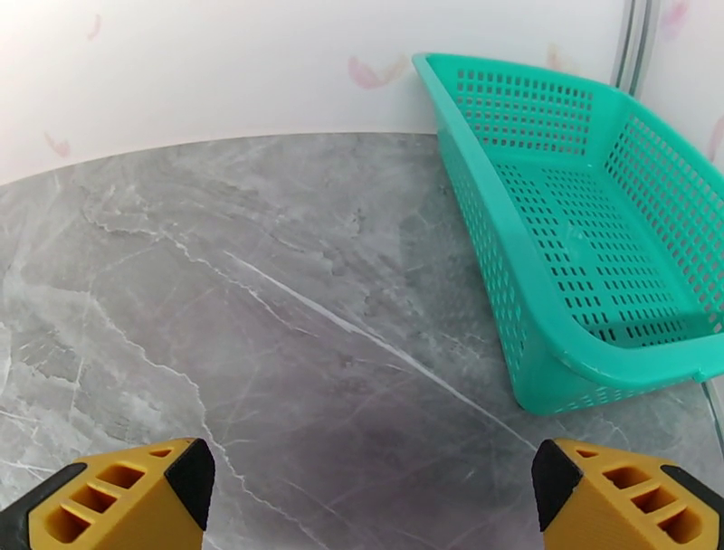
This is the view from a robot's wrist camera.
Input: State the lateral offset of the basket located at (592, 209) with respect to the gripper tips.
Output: 21.2 centimeters to the right
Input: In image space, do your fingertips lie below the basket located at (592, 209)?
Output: yes
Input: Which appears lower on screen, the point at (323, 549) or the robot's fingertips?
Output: the point at (323, 549)
